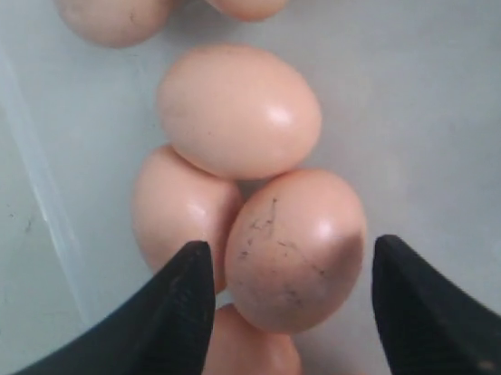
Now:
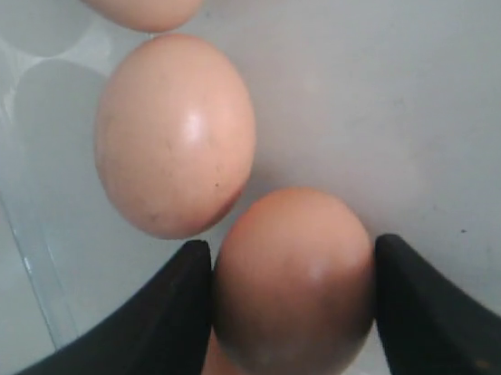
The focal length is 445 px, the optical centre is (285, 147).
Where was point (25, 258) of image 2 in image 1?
out of view
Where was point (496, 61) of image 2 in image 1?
hidden
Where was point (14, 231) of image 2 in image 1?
out of view
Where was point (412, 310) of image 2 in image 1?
on the gripper
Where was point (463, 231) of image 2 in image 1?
out of view
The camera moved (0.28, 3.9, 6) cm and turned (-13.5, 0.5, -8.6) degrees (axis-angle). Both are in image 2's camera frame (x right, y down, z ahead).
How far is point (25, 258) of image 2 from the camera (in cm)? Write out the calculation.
Same point in image 1: out of view, so can't triangulate
Depth ≈ 26.9 cm
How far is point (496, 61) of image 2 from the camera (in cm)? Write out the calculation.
Same point in image 1: hidden, so can't triangulate
Depth ≈ 10.3 cm
